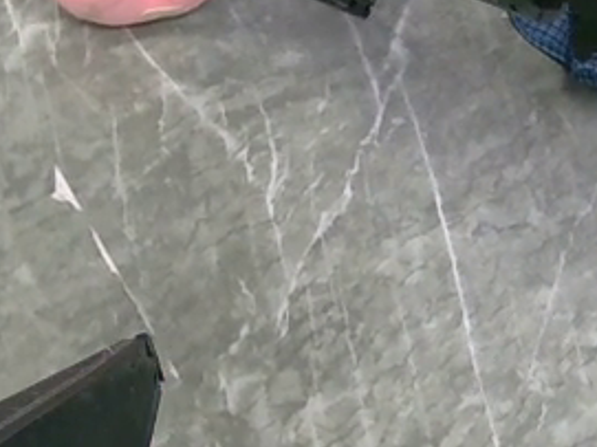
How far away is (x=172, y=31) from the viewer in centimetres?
51.1

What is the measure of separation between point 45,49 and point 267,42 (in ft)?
0.41

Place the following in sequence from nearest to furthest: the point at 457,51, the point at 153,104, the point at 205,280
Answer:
the point at 205,280
the point at 153,104
the point at 457,51

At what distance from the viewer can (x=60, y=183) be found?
0.45m

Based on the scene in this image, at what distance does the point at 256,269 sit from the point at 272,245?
0.02 m

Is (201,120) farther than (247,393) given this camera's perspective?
Yes

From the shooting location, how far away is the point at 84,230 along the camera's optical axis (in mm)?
444

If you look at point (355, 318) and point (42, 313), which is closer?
point (42, 313)

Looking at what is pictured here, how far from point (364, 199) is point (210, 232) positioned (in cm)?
9.5

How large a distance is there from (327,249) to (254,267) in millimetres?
44

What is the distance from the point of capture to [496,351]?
488 mm

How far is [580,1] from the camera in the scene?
0.31 metres

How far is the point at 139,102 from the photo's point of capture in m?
0.48

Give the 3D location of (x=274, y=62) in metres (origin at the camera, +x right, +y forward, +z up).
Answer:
(-0.013, 0.526, 0.095)

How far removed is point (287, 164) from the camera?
498 millimetres

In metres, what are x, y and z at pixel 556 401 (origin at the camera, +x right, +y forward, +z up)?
(0.150, 0.486, -0.105)

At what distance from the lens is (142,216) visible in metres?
0.46

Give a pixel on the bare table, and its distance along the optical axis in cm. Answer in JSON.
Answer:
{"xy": [393, 390], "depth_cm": 45.7}
